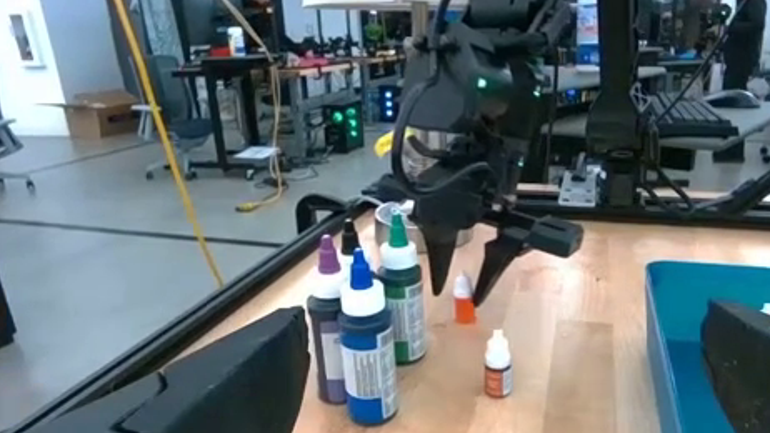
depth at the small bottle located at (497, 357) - 38.3 centimeters
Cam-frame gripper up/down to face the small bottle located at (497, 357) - down
